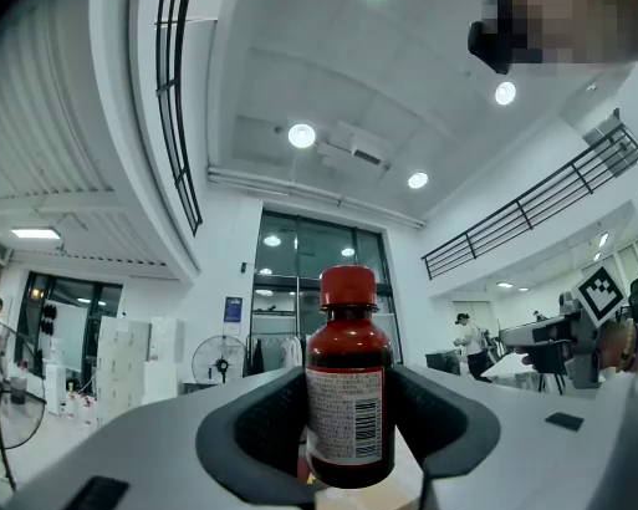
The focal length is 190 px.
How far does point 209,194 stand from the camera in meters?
4.27

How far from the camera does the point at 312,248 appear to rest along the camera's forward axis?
203.15 inches

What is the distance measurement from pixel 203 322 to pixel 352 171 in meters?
4.92

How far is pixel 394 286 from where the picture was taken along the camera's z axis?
5193 mm

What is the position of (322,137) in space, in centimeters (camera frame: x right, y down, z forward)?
(2.3, -306.5, 455.8)

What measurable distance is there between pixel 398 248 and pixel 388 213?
3.928 feet

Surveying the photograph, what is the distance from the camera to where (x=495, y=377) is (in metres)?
1.15

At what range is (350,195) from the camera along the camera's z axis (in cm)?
601.4

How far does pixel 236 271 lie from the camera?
3731mm

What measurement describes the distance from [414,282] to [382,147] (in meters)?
4.08

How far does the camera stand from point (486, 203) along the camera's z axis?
162.78 inches

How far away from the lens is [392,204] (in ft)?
21.24

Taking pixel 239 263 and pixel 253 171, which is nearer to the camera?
pixel 239 263

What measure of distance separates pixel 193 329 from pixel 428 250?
22.702 ft

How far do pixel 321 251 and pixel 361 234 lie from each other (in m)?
1.72

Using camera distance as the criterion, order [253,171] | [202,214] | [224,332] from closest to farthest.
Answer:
[224,332], [202,214], [253,171]

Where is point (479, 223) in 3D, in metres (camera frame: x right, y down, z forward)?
(4.473, -1.036, 4.159)

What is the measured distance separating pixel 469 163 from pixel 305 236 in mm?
5790

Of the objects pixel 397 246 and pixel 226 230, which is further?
pixel 397 246

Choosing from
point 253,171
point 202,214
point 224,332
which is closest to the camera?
point 224,332

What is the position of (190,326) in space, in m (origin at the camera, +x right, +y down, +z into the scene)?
(-2.325, 1.202, 2.944)

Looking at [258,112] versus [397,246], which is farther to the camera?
[397,246]

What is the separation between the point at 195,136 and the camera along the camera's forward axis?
301.1 cm
